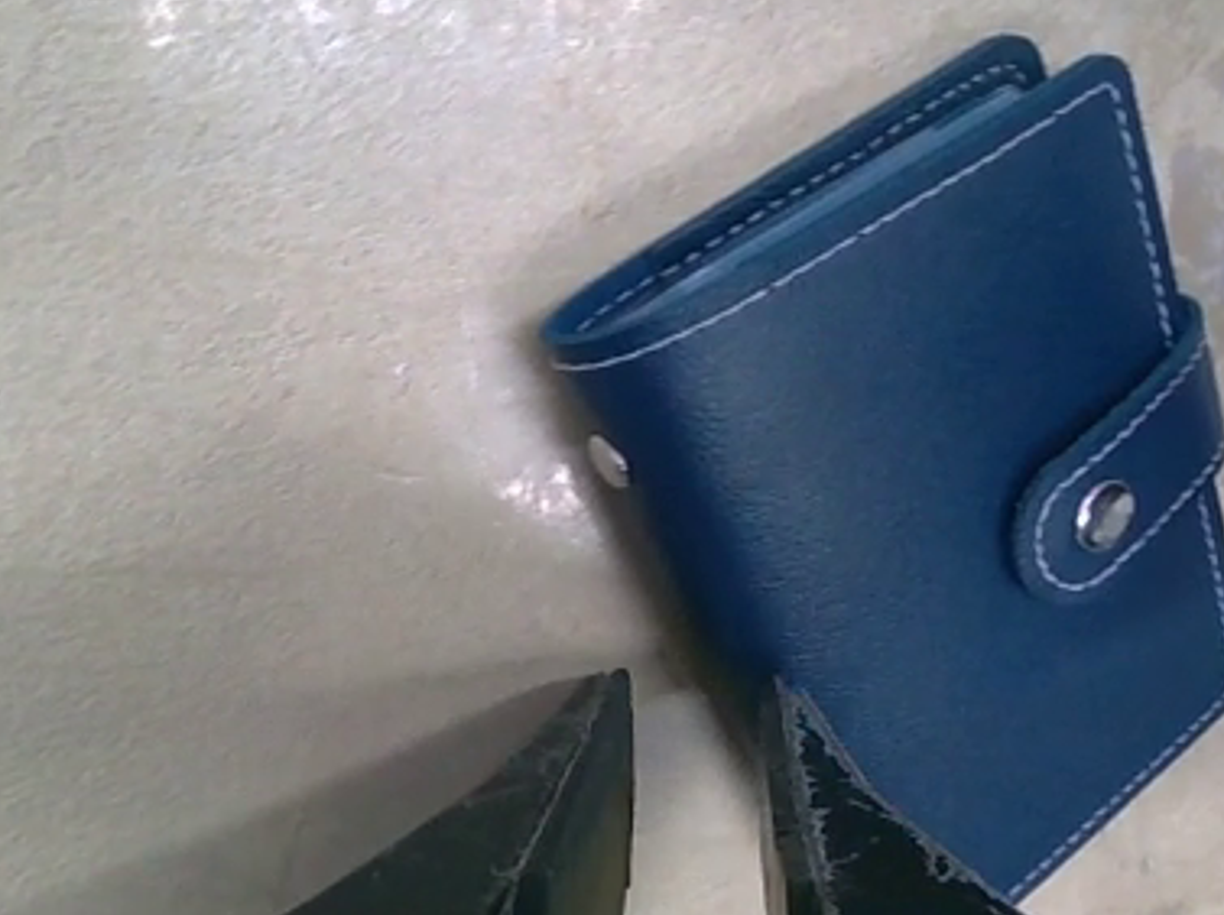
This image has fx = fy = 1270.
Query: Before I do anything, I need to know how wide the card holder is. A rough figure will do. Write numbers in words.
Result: Seven centimetres.
